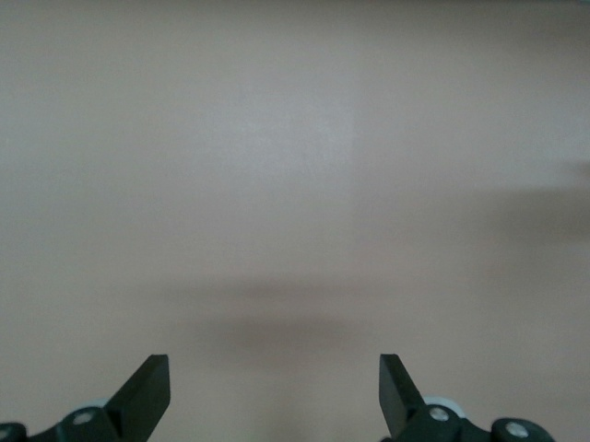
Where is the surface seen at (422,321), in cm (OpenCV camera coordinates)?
(22.2, 17.3, 63.5)

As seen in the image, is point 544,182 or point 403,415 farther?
point 544,182

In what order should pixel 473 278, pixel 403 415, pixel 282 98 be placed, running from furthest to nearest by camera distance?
1. pixel 473 278
2. pixel 282 98
3. pixel 403 415

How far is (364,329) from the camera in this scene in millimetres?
632

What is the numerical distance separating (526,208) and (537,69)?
0.781 ft

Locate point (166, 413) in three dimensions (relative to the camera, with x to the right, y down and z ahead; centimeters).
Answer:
(-23.2, 33.4, 62.5)

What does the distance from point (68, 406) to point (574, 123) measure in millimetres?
1010

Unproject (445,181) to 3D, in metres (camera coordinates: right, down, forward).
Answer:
(0.256, -0.075, 0.617)

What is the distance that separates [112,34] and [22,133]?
0.716 feet

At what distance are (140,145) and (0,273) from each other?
321 mm

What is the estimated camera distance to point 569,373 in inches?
25.71

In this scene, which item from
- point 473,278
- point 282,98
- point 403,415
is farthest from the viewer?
point 473,278

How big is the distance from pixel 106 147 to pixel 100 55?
14.8 cm

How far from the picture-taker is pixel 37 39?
1.873 feet

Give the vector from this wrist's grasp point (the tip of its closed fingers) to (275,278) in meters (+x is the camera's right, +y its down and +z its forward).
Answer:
(-0.029, 0.030, 0.455)

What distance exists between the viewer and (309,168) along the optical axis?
0.607 meters

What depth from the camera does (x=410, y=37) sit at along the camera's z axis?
1.942ft

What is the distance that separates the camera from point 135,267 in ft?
1.990

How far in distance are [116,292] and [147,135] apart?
271mm

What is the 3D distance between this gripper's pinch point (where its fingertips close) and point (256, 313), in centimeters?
47.0

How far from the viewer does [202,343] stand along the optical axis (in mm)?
619

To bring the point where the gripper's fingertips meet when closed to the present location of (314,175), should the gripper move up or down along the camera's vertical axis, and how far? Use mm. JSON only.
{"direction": "up", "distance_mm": 147}

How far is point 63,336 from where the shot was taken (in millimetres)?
608

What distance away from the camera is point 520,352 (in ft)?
2.118

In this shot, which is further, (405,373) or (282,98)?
(282,98)

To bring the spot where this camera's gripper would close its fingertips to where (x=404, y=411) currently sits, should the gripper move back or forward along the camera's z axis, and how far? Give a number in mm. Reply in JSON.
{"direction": "back", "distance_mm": 49}
